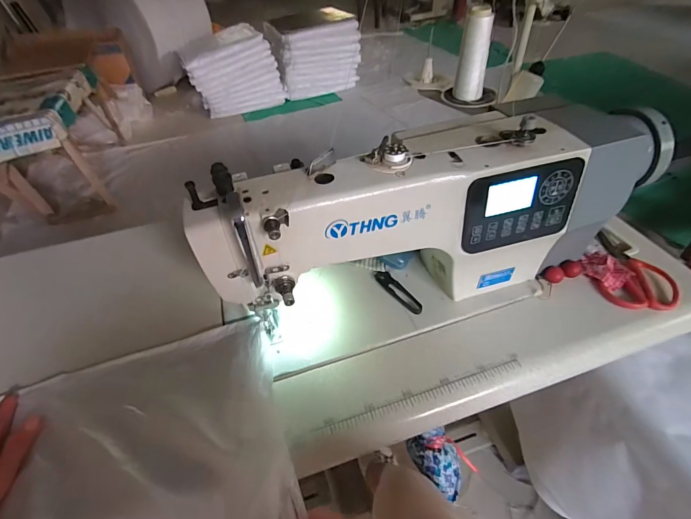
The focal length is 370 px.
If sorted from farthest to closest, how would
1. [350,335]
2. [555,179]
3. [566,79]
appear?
[566,79]
[350,335]
[555,179]

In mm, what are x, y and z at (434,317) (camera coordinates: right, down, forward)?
(129, 84, 539)

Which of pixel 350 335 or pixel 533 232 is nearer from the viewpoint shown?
pixel 533 232

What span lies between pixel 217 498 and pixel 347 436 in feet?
0.49

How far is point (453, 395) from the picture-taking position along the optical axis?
461mm

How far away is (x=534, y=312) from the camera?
1.781ft

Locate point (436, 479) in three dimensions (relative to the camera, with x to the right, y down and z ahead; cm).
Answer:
(14.9, 36.0, 60.5)

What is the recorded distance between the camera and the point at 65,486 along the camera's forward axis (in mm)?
397

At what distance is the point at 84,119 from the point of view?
232.5cm

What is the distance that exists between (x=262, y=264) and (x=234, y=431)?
19.6cm

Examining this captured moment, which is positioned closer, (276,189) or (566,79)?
(276,189)

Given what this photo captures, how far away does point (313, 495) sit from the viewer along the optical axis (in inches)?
39.38

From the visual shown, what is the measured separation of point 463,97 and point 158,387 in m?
0.80

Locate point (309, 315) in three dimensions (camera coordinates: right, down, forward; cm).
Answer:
(-5.4, 8.5, 56.2)

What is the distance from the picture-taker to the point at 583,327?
0.52 meters

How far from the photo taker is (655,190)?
1656 mm

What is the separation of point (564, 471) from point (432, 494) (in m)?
0.43

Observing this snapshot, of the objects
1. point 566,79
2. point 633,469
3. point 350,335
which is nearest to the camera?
point 350,335

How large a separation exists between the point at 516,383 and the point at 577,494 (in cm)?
51.2

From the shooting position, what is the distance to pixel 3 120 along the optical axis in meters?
1.67

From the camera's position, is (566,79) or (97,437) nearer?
(97,437)

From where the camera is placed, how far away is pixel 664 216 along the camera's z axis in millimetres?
1634

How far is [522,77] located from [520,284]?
417 mm
